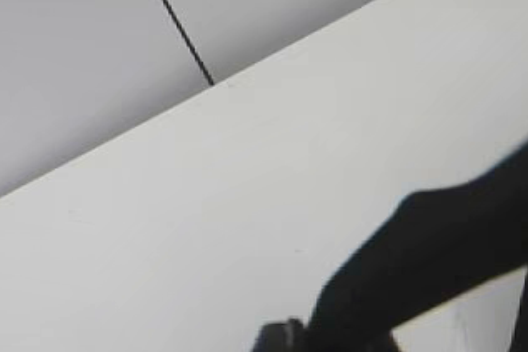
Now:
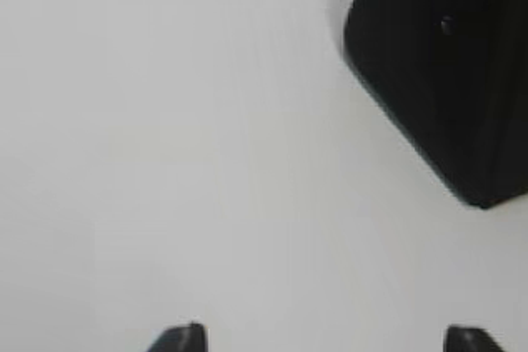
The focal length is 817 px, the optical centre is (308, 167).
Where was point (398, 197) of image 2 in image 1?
out of view
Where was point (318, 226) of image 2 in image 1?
out of view
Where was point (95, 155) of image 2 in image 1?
out of view
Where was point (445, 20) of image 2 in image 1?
out of view
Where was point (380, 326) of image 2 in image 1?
out of view
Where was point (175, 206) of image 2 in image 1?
out of view
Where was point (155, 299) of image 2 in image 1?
out of view
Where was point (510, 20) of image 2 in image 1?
out of view
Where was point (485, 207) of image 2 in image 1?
out of view
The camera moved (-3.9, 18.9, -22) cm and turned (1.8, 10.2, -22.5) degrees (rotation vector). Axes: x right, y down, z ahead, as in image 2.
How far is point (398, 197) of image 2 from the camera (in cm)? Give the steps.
Same point in image 1: out of view, so can't triangulate
Depth by eye ≈ 45.6 cm
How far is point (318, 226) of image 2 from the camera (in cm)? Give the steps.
Same point in image 1: out of view, so can't triangulate
Depth by eye ≈ 43.7 cm
